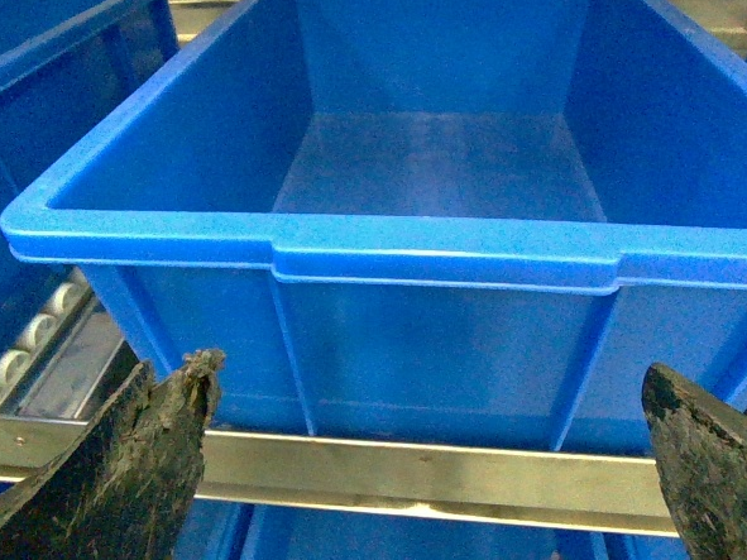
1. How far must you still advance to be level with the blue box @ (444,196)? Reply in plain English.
The fingertips would draw even with the blue box @ (444,196) after a forward move of 38.7 cm.
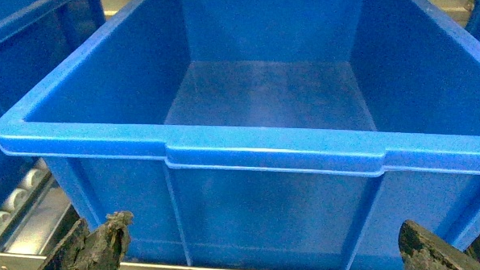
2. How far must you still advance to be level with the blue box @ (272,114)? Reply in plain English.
The fingertips would draw even with the blue box @ (272,114) after a forward move of 39.8 cm.
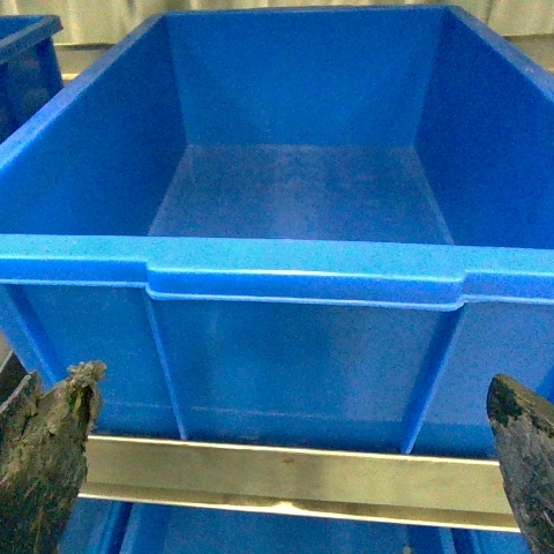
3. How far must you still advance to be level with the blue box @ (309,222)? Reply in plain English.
The fingertips would draw even with the blue box @ (309,222) after a forward move of 39.2 cm.
